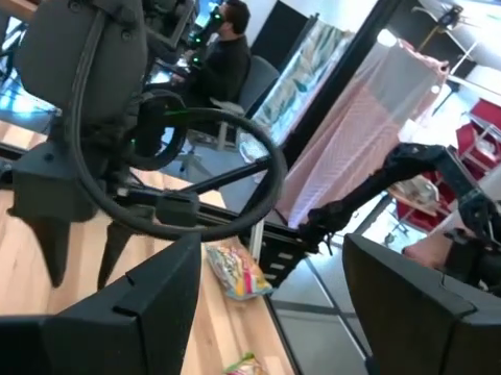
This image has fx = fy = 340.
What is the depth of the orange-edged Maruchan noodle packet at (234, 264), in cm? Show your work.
Actual size ~ 12.3 cm
Opposite edges: (223, 246), (253, 297)
Size in pixels = sqrt((253 - 223)**2 + (297 - 246)**2) = 59 px
Distance = focal length * actual size / size in pixels = 340 * 12.3 / 59 = 70.9 cm
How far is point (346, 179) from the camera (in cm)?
288.8
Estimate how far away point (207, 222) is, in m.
0.818
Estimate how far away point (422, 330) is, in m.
0.068
